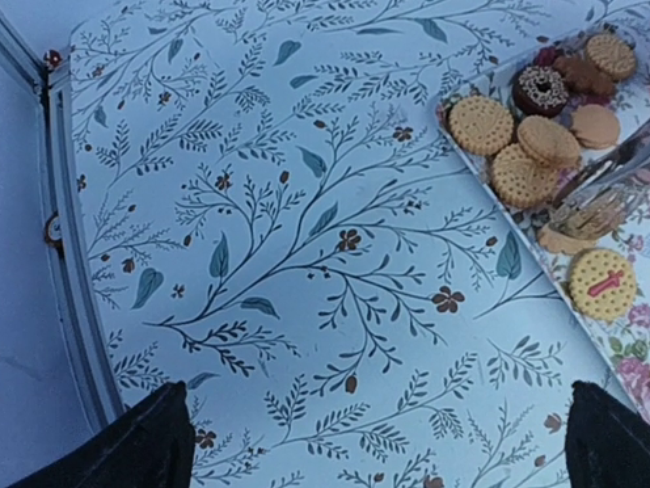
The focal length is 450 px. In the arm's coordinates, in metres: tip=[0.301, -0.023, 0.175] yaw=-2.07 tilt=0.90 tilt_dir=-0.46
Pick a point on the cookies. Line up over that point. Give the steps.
Cookies: at (524, 162)
Spot straight below the gripper: (393, 401)
Offset right in the picture ~ 0.092 m
Offset up in the picture ~ 0.153 m
Picture right, in the arm's axes = (cos(yaw), sin(yaw)) = (cos(-2.07), sin(-2.07)) = (-0.479, -0.878)
Picture up, in the arm's axes = (-sin(yaw), cos(yaw)) = (0.878, -0.479)
Move = offset right * picture right + offset up * picture up = 0.092 * (-0.479, -0.878) + 0.153 * (0.878, -0.479) = (0.090, -0.154) m
New position = tip + move = (0.301, -0.023) + (0.090, -0.154) = (0.391, -0.177) m
Length of the move = sqrt(0.090**2 + (-0.154)**2) = 0.178 m
Lined up already (within 0.02 m)? 0.178 >= 0.02, so no
